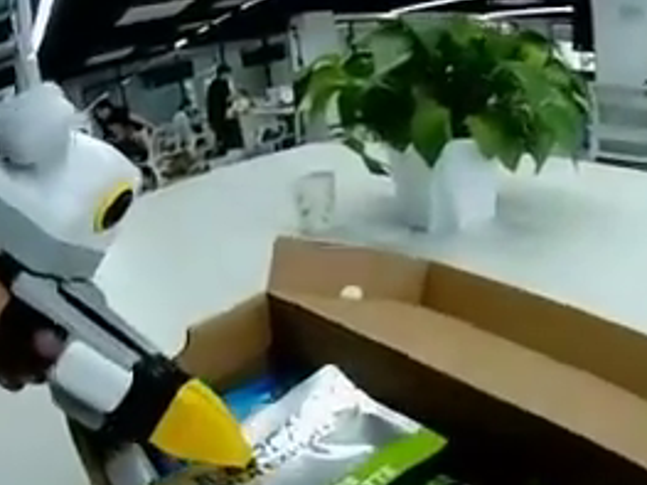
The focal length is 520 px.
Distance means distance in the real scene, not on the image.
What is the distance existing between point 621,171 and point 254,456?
3.369 feet

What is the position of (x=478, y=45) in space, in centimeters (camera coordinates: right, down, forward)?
(17.7, -24.9, 58.7)

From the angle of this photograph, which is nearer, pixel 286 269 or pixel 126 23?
pixel 286 269

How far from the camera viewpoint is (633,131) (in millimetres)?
2777

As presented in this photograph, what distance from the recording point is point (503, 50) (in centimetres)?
59.2

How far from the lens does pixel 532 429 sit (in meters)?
0.183

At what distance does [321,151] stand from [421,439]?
1514mm

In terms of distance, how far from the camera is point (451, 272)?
0.415 metres

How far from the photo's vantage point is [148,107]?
6391mm

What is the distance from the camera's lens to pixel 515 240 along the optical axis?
0.627 metres

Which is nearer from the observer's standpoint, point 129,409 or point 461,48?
point 129,409

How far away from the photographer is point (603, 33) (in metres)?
4.698

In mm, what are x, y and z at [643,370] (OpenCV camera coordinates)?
(199, 72, 273)

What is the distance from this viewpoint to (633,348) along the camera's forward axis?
0.281m

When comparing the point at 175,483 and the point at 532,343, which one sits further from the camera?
the point at 532,343

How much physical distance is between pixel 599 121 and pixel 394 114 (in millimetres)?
2909

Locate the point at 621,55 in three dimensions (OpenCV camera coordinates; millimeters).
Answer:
(2971, -2165, 4622)

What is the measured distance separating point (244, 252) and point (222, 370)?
1.451 feet

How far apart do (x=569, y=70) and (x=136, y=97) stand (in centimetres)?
657.3

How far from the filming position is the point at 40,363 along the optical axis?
0.192m

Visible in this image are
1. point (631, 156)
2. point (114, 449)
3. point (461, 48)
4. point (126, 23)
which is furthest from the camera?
point (126, 23)

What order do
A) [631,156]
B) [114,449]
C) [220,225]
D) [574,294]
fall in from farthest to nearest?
[631,156], [220,225], [574,294], [114,449]

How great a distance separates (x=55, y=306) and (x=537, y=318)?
0.994ft
